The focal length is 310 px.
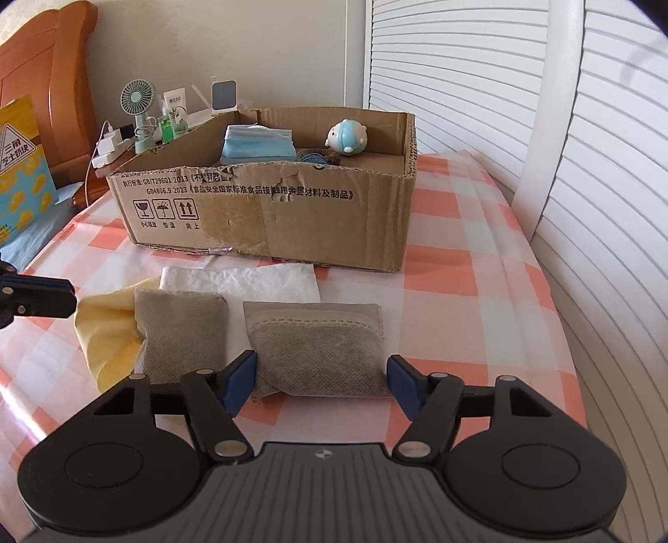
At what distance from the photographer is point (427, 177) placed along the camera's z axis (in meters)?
0.35

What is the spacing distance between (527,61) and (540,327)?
0.34 meters

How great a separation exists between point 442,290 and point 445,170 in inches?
9.26

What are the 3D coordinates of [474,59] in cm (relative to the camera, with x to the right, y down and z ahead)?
(24.0, -36.1, 35.4)

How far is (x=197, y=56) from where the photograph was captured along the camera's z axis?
2.297ft

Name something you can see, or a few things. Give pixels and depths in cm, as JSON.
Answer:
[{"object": "yellow cloth", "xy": [105, 330], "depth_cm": 15.1}, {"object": "cardboard box", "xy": [292, 217], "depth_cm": 20.4}, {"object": "white sheet", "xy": [250, 279], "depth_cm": 21.3}, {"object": "checked tabletop", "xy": [459, 292], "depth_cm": 20.7}]

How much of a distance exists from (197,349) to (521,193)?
0.37 meters

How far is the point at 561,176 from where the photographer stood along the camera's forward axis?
23.9cm

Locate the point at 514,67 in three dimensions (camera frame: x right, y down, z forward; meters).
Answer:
(0.258, -0.295, 0.280)

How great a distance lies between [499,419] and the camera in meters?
0.06

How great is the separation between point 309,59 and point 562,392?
102.5 centimetres

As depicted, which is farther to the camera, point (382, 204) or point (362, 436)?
point (382, 204)

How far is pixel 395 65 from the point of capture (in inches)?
24.43

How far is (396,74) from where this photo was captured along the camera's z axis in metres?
0.63

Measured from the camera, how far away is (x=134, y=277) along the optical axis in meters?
0.23

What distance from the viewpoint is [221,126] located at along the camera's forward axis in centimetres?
36.5

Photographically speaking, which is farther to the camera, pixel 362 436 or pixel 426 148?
pixel 426 148

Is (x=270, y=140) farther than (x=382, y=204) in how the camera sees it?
Yes
